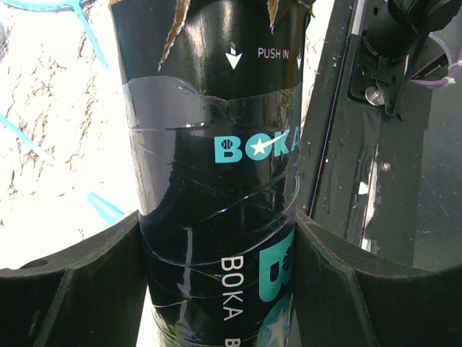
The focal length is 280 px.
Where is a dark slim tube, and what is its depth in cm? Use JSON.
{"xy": [212, 69], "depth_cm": 7.3}
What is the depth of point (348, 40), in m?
0.407
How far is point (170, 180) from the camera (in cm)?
8.4
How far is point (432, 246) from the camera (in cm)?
32.9
